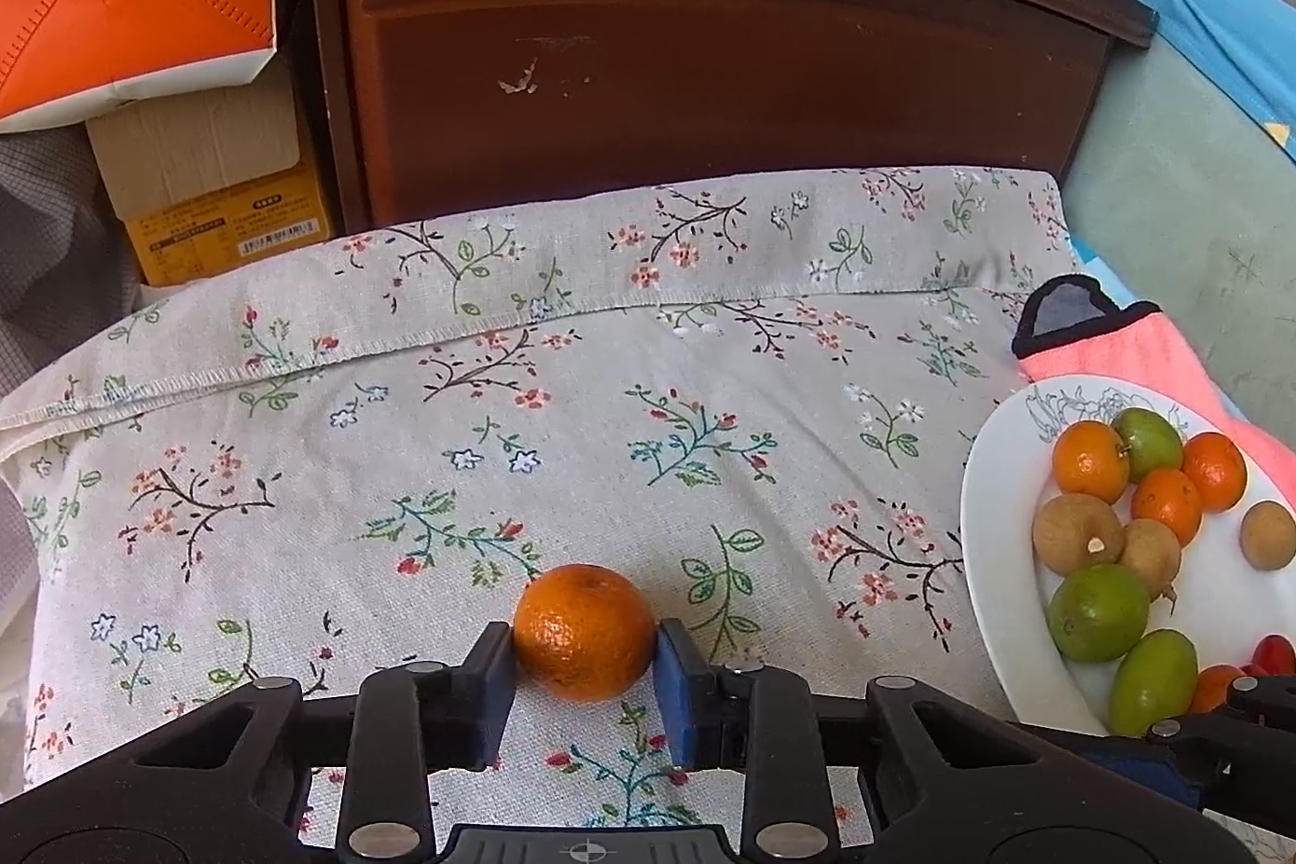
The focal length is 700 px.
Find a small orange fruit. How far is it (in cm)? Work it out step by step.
Position in the image: (581, 626)
Edges: (585, 565), (585, 701)
Apparent size = 701 - 565 = 136 px
Actual size ≈ 2.9 cm
Distance from the camera = focal length × actual size / apparent size = 700 × 2.9 / 136 = 14.9 cm
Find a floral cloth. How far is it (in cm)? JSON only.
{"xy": [322, 462], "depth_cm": 21.2}
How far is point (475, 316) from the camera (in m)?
0.251
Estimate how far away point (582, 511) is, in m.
0.202
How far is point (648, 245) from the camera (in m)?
0.261
